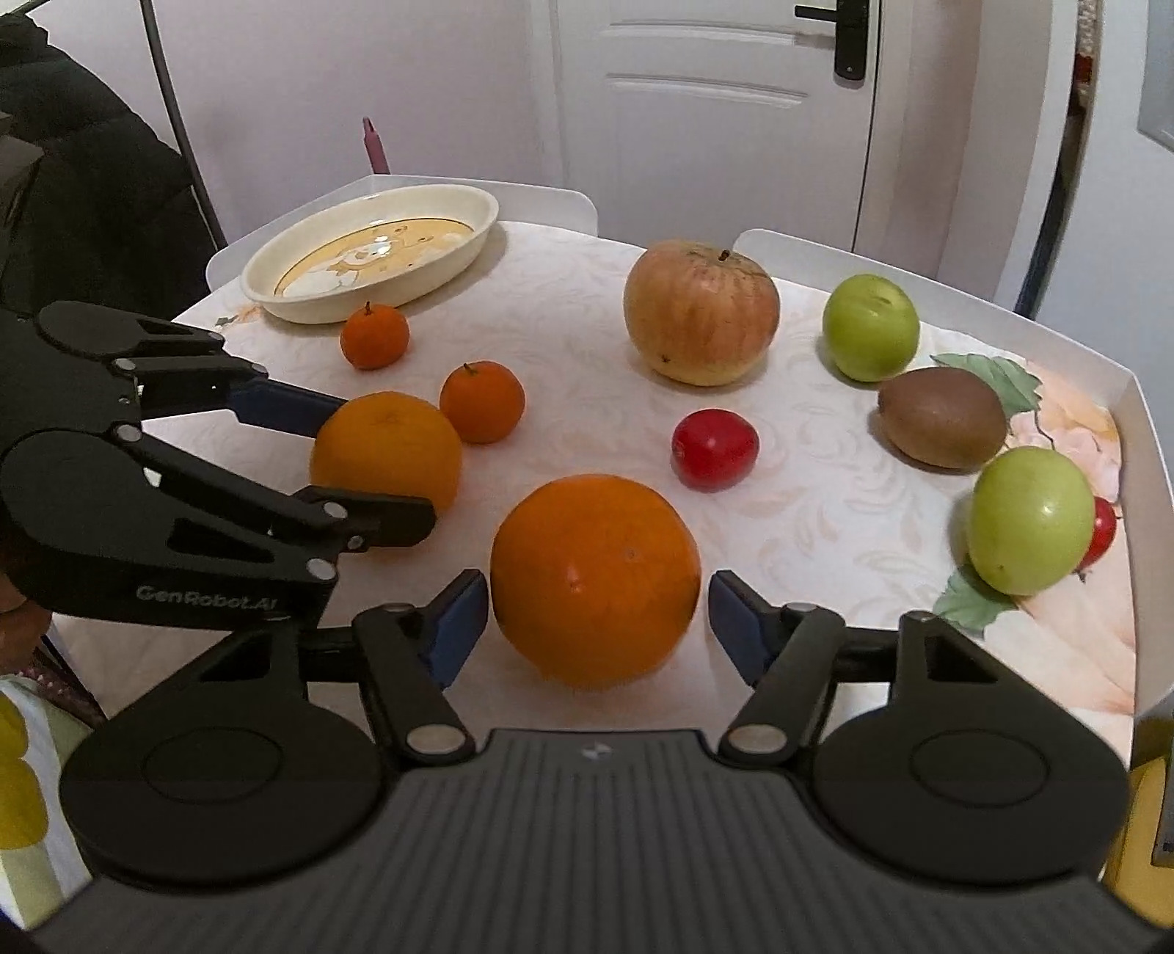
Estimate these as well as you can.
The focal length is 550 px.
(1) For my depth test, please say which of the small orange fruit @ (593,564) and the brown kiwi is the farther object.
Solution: brown kiwi
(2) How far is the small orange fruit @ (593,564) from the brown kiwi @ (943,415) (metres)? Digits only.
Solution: 0.171
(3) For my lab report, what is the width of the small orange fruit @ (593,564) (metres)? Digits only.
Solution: 0.052
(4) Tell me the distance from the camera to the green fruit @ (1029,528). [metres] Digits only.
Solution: 0.142
